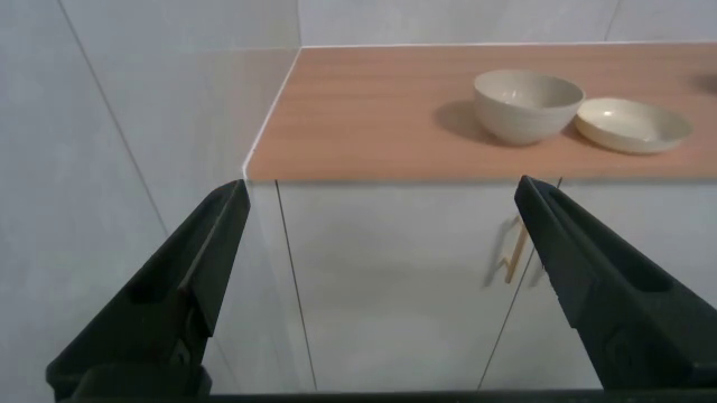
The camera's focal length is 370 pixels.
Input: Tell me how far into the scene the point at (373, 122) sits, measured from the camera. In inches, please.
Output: About 22.8 in.
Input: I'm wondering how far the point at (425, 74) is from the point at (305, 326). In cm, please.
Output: Around 57.9 cm, point to point.
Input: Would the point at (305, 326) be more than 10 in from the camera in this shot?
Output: yes
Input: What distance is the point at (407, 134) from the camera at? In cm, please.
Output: The point at (407, 134) sits about 54.6 cm away.
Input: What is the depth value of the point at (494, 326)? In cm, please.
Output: 69.8 cm.
